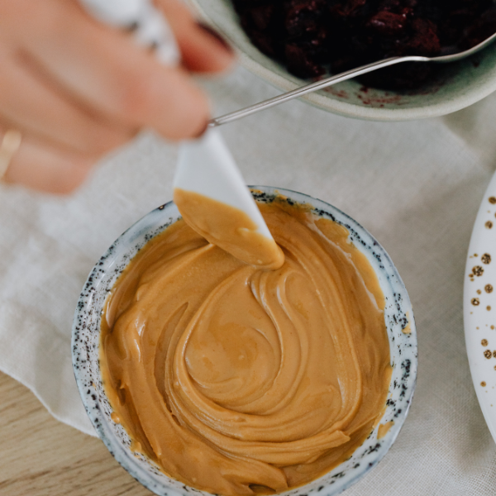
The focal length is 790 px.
The spoon handle at pixel 311,88 appears at a camera distance of 24 cm.
The straight-line distance between the spoon handle at pixel 311,88 and the caramel-colored paste at pixel 228,229 is 5 cm.
As far as I can tell, the peanut butter spread at pixel 247,355 is 25 cm from the camera.
The camera sees pixel 360,345 at a depth of 25 cm.
In this image, the depth of the caramel-colored paste at pixel 228,229 is roughly 24 cm.
Looking through the camera, pixel 351,336 is about 25 cm away.
